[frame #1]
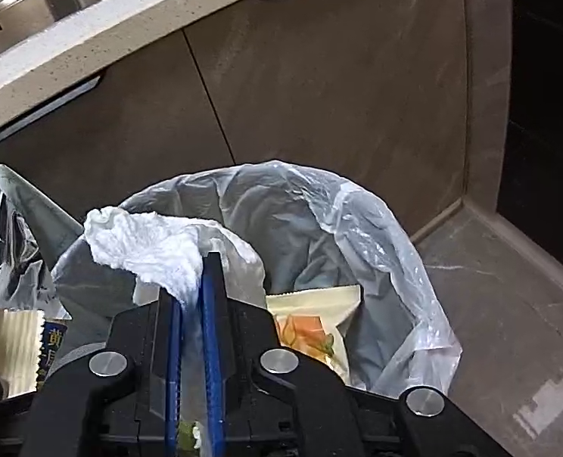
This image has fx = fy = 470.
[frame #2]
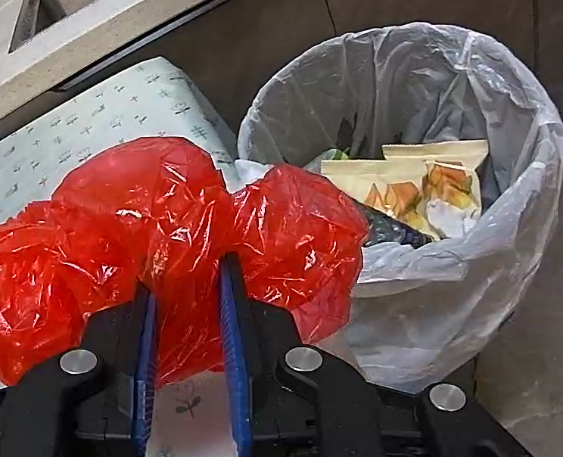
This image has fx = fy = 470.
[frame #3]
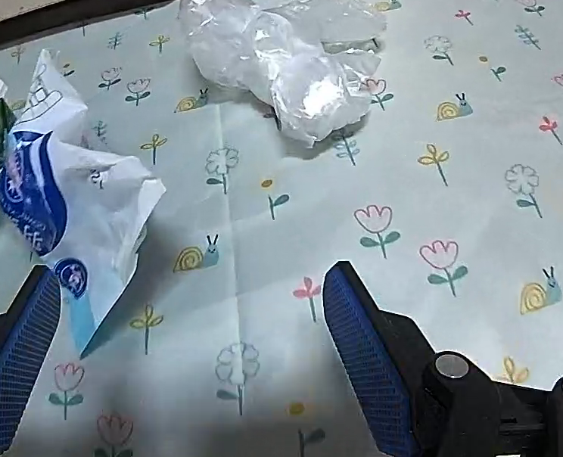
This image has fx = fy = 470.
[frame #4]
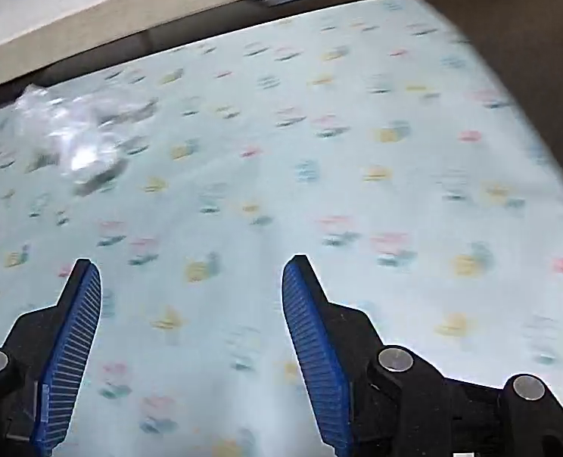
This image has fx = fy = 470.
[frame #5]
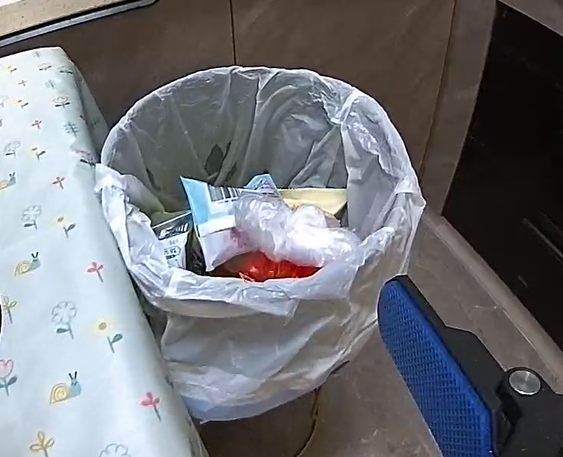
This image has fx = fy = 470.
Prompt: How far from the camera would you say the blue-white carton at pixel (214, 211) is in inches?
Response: Roughly 15.6 inches from the viewpoint.

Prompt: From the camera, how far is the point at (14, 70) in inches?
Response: Somewhere near 18.1 inches.

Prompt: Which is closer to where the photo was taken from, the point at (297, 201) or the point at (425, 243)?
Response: Going with the point at (297, 201).

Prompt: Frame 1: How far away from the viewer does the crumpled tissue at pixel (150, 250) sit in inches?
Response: It's 5.0 inches away.

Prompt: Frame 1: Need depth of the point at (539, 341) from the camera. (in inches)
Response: It's 35.3 inches away.

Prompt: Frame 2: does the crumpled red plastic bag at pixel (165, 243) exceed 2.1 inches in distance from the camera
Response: Yes.

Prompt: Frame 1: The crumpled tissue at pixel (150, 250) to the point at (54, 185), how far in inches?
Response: It comes to 18.4 inches.

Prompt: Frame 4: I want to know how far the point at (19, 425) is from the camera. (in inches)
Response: It's roughly 2.5 inches from the lens.

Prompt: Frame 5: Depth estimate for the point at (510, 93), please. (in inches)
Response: Roughly 33.2 inches.

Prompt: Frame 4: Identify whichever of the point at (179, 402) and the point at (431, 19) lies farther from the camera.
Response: The point at (431, 19).

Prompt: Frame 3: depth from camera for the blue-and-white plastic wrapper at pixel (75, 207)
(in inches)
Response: I'd estimate 6.1 inches.

